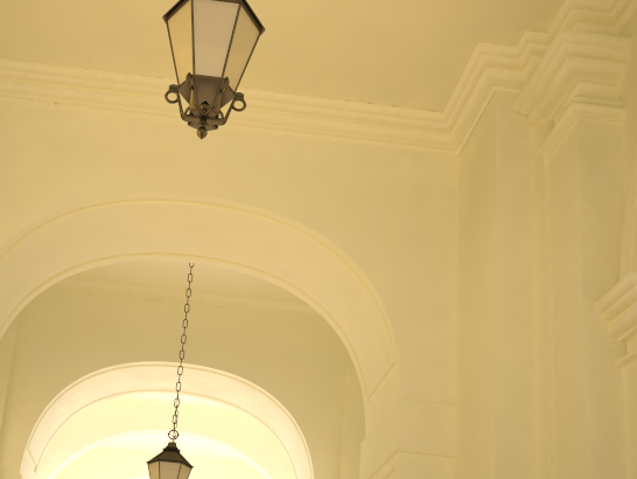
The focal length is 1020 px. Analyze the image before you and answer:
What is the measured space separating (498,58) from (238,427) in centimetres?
1094

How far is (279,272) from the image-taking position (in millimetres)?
9777

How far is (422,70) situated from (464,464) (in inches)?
127

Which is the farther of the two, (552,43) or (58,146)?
(58,146)

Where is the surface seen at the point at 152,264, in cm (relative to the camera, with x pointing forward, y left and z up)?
(1245, 203, -30)

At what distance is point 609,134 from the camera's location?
7461 mm

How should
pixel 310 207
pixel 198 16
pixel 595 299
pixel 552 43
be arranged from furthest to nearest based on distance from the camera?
pixel 310 207
pixel 552 43
pixel 595 299
pixel 198 16

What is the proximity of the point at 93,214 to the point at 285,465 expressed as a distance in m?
9.87

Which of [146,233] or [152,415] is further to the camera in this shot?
[152,415]

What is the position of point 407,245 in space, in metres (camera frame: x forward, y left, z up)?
(8.86, -0.75, -0.06)

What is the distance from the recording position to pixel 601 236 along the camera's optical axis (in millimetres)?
7104

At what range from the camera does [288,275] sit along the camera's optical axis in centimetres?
973

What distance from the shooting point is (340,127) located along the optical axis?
29.9ft

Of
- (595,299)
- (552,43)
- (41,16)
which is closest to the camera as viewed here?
(595,299)

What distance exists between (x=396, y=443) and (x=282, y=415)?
511cm

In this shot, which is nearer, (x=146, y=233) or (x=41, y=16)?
(x=41, y=16)

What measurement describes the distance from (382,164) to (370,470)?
2685mm

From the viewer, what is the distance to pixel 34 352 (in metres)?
12.5

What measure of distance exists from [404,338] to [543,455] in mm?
1790

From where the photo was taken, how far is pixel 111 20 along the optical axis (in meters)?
8.26

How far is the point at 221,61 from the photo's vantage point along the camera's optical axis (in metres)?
4.93

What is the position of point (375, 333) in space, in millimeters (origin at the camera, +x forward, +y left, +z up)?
(8980, -494, -824)

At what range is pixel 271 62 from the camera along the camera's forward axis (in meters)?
8.68
